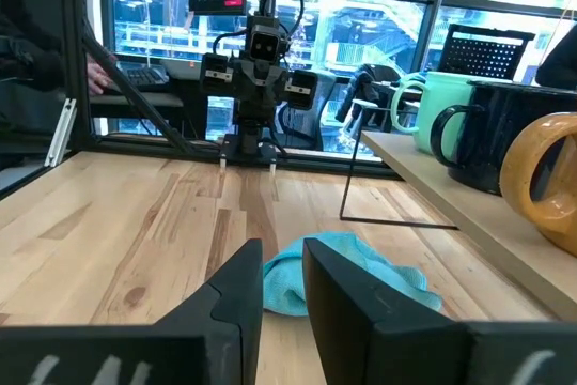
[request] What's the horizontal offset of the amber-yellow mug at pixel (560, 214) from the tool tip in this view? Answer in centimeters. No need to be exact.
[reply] 19cm right
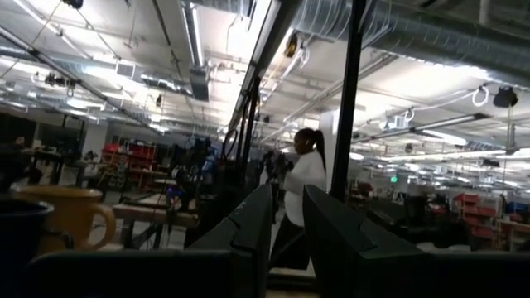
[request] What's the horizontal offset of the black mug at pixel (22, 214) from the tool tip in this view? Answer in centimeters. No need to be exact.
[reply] 26cm left
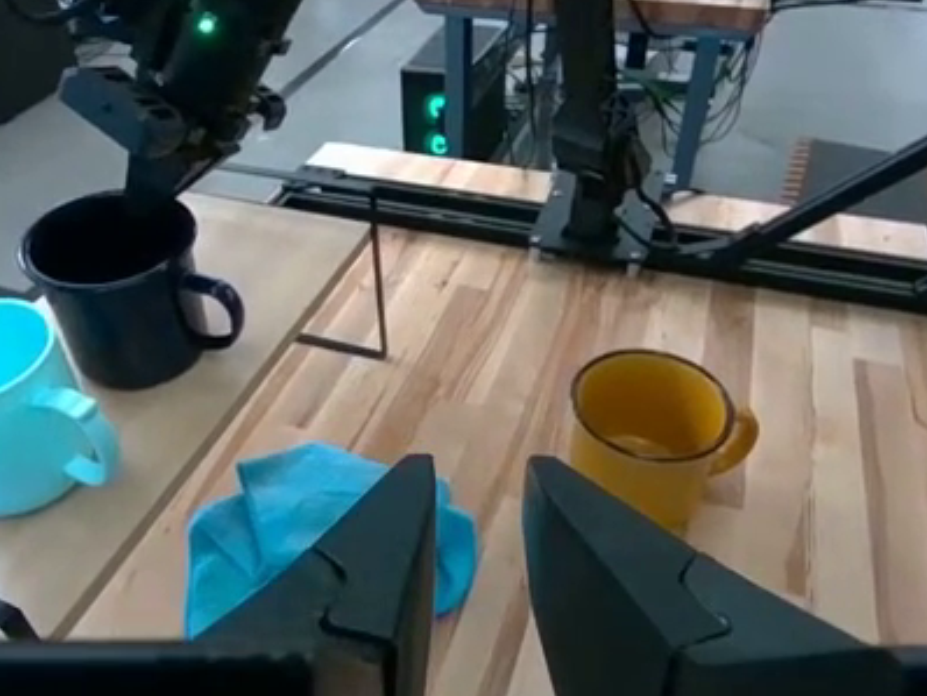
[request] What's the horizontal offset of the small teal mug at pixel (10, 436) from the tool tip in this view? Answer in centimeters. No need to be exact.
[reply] 21cm left
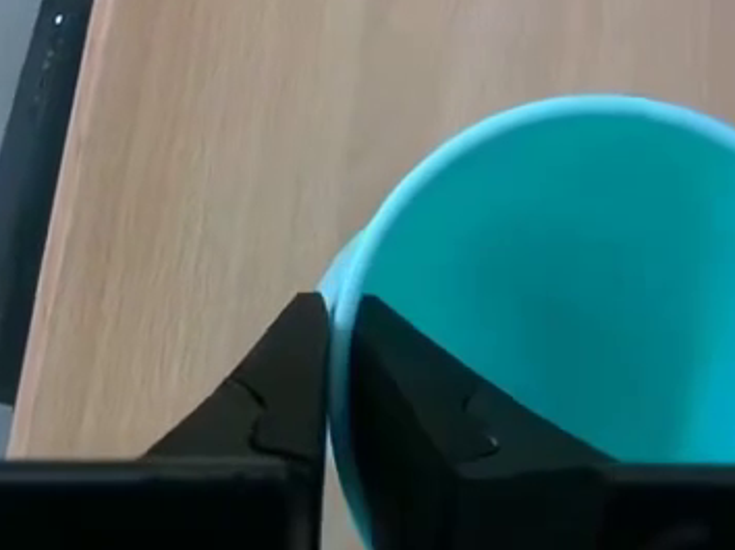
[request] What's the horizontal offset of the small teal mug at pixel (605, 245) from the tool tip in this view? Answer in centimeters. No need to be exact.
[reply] 5cm right
